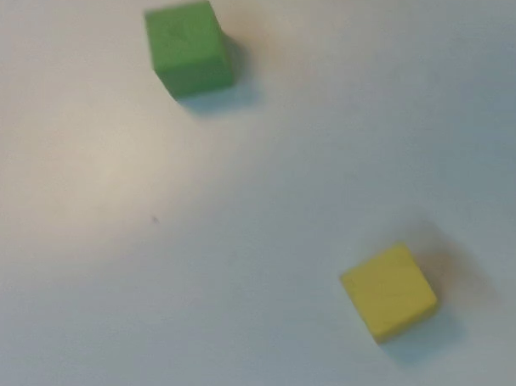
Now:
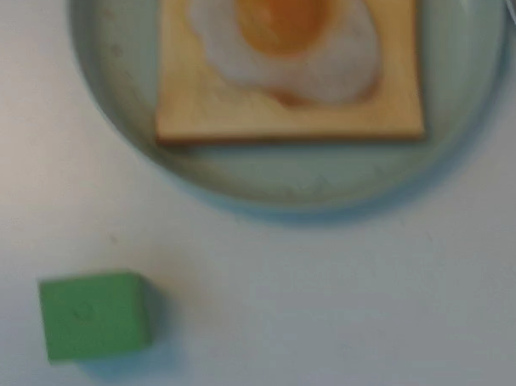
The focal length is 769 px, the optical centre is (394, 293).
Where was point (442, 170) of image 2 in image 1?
out of view
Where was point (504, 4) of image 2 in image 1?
out of view
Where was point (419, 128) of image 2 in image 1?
out of view
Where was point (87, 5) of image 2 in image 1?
out of view
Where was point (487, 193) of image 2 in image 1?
out of view
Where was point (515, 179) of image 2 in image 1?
out of view
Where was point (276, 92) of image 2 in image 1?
out of view
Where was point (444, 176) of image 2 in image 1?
out of view
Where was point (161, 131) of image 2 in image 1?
out of view
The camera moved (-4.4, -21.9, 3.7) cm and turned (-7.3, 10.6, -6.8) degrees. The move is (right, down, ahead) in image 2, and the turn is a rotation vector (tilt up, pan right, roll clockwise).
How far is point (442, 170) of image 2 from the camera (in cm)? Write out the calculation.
Same point in image 1: out of view, so can't triangulate
Estimated depth: about 36.7 cm
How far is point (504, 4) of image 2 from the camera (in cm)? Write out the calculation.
Same point in image 1: out of view, so can't triangulate
Estimated depth: about 36.3 cm
